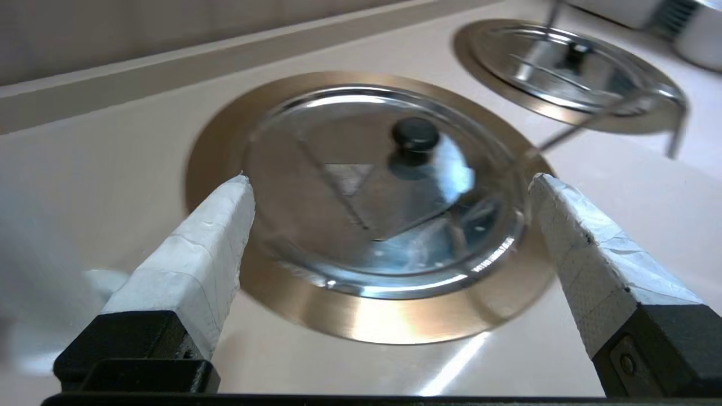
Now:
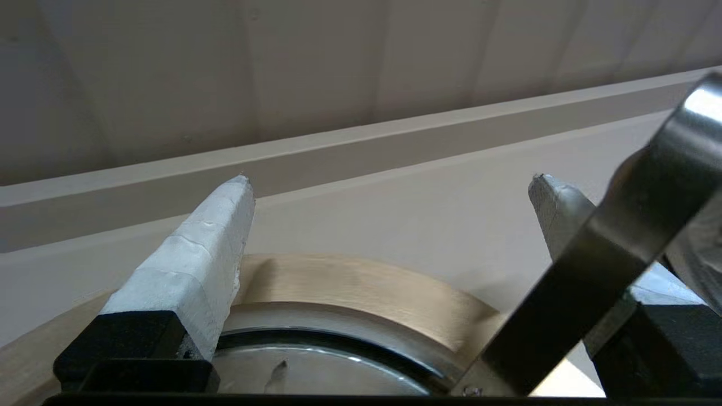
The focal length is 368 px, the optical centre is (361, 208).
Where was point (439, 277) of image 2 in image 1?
[388, 76]
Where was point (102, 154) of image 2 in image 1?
[209, 39]
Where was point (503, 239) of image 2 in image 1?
[410, 63]
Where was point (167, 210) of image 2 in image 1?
[252, 64]
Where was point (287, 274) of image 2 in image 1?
[326, 77]
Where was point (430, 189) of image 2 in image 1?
[371, 49]
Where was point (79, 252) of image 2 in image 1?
[218, 85]
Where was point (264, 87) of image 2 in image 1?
out of view
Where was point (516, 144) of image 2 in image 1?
[405, 29]
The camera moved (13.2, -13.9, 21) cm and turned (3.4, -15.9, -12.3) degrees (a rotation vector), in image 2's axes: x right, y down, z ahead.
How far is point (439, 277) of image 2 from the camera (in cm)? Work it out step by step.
In image 1: (388, 76)
Lens distortion: small
With the camera's turn undone = (388, 76) rotated by (-3.4, 15.9, 12.3) degrees = (521, 112)
Parallax in y = 112 − 277 = -165 px
Pixels from centre = 112 − 208 = -96 px
Depth = (focal length × move down − pixels from centre × move ahead) / parallax = (368 × (-13.9) − (-96) × 21) / (-165) = (-5115.2 − (-2016)) / (-165) = -3099.2 / (-165) = 18.8 cm
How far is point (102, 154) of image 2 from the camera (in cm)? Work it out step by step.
In image 1: (209, 39)
Lens distortion: small
With the camera's turn undone = (209, 39) rotated by (-3.4, 15.9, 12.3) degrees = (353, 58)
Parallax in x = 353 − 102 = 251 px
Pixels from centre = 353 − 361 = -8 px
Depth = (focal length × move right − pixels from centre × move ahead) / parallax = (368 × 13.2 − (-8) × 21) / 251 = (4857.6 − (-168)) / 251 = 5025.6 / 251 = 20.0 cm
